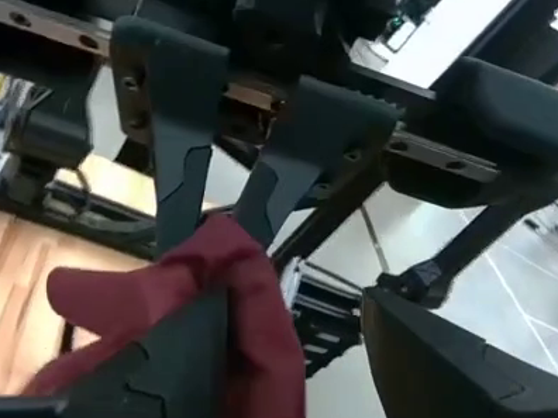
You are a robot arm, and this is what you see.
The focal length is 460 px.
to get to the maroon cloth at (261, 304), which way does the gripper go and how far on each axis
Left 0.8 cm; up 0.2 cm; back 0.3 cm
